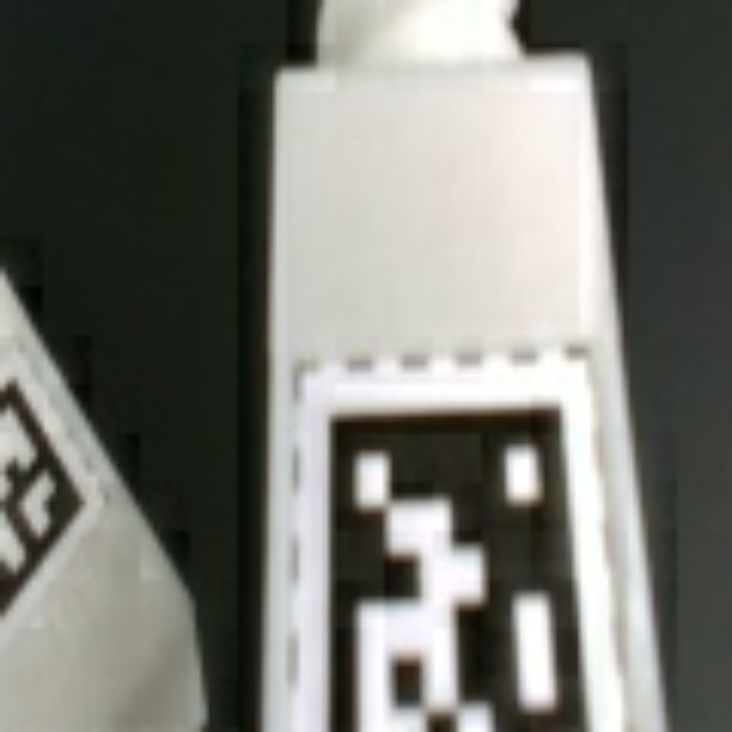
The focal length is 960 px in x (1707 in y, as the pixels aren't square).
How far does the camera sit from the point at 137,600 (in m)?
0.153

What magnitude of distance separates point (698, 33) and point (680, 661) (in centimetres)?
9.5

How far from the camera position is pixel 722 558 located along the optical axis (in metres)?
0.195

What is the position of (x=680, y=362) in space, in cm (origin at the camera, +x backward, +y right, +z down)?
(-20.8, 6.9, 0.0)

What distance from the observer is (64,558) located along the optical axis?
0.154m

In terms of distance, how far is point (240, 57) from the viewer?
0.226m

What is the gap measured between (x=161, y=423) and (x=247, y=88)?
0.052 meters

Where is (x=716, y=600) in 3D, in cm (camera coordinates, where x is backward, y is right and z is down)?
(-19.2, 7.0, 2.6)

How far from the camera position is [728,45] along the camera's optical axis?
0.772ft

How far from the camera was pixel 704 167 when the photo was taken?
224mm

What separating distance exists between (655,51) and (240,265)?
10.6 cm

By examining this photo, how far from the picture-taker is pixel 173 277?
20.8cm

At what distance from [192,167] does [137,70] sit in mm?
21

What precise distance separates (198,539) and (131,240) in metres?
0.044

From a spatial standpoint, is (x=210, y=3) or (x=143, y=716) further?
(x=210, y=3)

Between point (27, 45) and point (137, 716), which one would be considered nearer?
point (137, 716)

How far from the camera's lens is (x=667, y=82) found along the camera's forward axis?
23.1 cm

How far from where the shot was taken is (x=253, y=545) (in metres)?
0.191

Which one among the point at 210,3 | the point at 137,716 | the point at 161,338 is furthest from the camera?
the point at 210,3

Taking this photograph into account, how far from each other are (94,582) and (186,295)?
60 mm

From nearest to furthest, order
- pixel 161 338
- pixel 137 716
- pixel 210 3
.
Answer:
pixel 137 716 < pixel 161 338 < pixel 210 3

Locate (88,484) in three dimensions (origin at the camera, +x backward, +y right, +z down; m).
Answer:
(-0.158, -0.045, 0.011)

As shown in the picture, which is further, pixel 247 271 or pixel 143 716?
pixel 247 271
